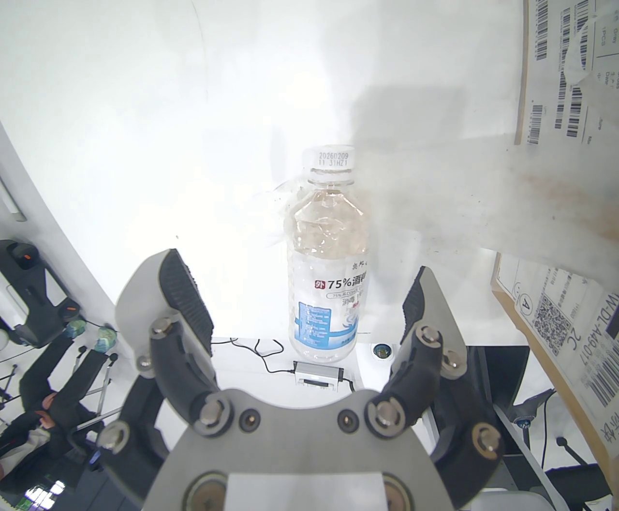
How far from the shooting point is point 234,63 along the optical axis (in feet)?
0.51

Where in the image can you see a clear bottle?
[329, 252]

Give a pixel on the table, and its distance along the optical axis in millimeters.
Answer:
(145,121), 190 millimeters

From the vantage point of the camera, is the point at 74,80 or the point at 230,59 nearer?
the point at 230,59

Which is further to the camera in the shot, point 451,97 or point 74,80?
point 74,80

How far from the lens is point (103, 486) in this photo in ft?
4.98

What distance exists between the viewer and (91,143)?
0.693 ft

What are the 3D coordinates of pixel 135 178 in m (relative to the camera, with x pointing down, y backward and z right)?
(-0.078, -0.221, -0.163)

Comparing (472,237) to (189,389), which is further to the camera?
(472,237)

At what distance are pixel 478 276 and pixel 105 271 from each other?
0.45 metres

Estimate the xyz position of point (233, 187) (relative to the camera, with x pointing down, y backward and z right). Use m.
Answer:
(-0.062, -0.206, -0.060)

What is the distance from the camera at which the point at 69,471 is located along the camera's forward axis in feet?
4.16

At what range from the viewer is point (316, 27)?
0.451ft

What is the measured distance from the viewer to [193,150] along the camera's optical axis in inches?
7.68

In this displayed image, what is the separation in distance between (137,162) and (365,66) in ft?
0.69

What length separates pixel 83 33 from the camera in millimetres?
161

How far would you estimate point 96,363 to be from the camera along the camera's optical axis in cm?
150.9

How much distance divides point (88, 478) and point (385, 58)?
2669 millimetres

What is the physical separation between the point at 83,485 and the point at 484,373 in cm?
256.5
